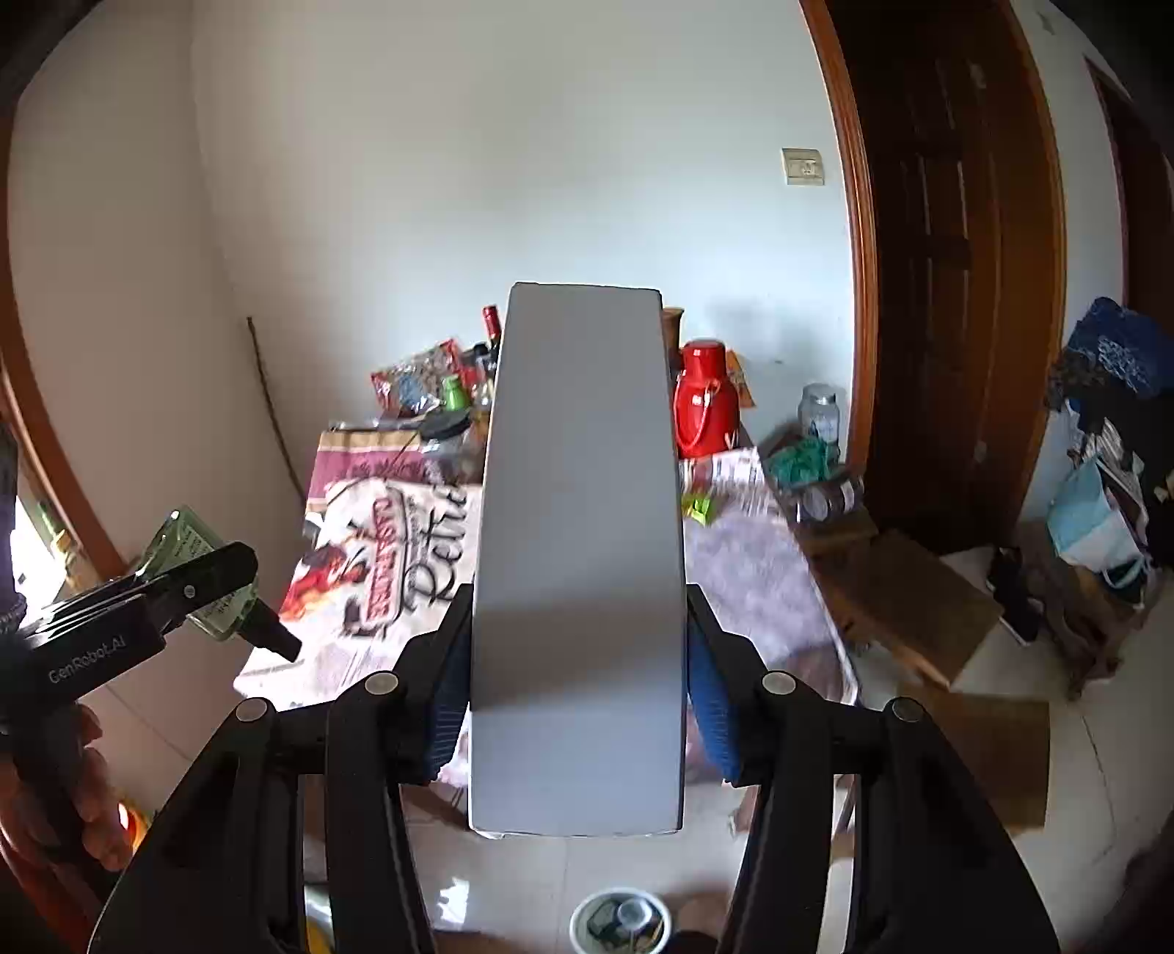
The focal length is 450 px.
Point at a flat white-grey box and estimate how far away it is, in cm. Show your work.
Position in the image: (580, 558)
Edges: (477, 558), (683, 563)
Apparent size = √((683 − 477)² + (563 − 558)²) = 206 px
Physical size ≈ 4.8 cm
Depth = focal length × physical size ÷ apparent size = 450 × 4.8 ÷ 206 = 10.5 cm
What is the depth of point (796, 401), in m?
0.985
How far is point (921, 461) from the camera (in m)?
1.575
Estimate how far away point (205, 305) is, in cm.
81.1
